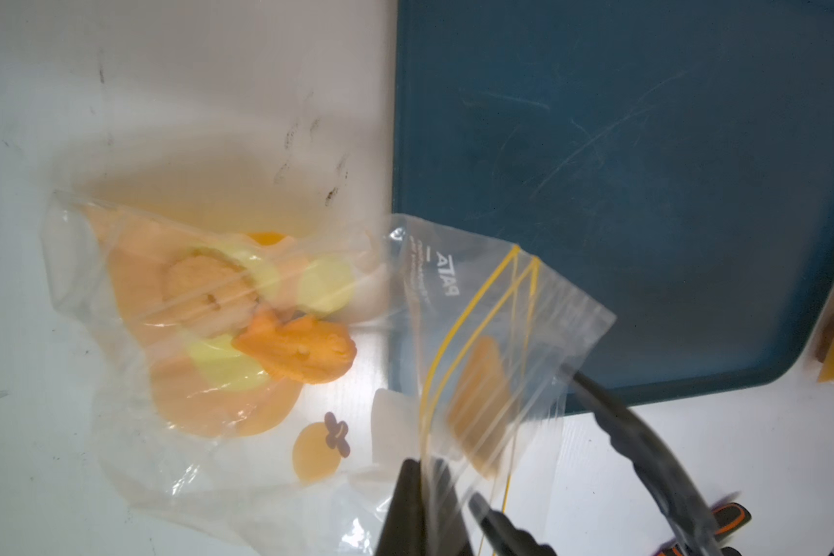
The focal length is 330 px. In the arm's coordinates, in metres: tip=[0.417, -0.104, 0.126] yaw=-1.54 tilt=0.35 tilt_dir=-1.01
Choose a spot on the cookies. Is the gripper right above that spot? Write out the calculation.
Cookies: pixel (293, 349)
Where the gripper would land: (372, 334)
Offset right in the picture ≈ -0.041 m
Offset up in the picture ≈ 0.003 m
Picture right, in the arm's axes = (cos(yaw), sin(yaw)) = (cos(-1.54), sin(-1.54)) = (0.031, -1.000)
Picture up, in the arm's axes = (-sin(yaw), cos(yaw)) = (1.000, 0.031)
Move = offset right · picture right + offset up · picture up = -0.041 · (0.031, -1.000) + 0.003 · (1.000, 0.031) = (0.002, 0.041) m
New position = tip + move = (0.417, -0.104) + (0.002, 0.041) = (0.419, -0.063) m
Distance to move = √(0.002² + 0.041²) = 0.041 m
Lined up (within 0.02 m)? 0.041 ≥ 0.02, so no
